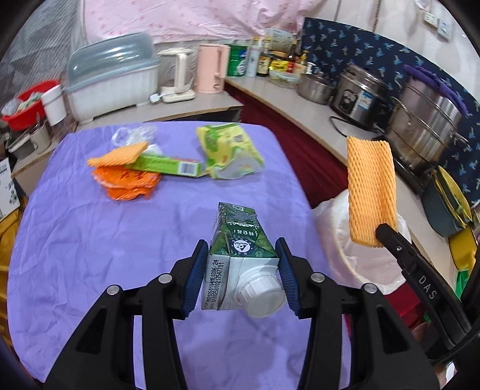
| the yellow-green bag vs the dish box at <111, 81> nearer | the yellow-green bag |
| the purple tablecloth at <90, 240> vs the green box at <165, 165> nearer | the purple tablecloth |
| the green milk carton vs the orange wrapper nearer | the green milk carton |
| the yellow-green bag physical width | 4.2 inches |
